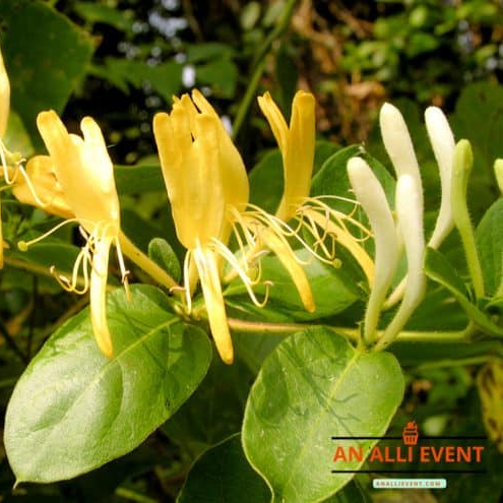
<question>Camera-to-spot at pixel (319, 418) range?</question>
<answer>Roughly 5.8in from the viewpoint.</answer>
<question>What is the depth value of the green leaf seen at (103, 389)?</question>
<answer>5.8in or so.</answer>
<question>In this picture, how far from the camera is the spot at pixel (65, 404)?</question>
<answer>I'd estimate 5.8in.</answer>
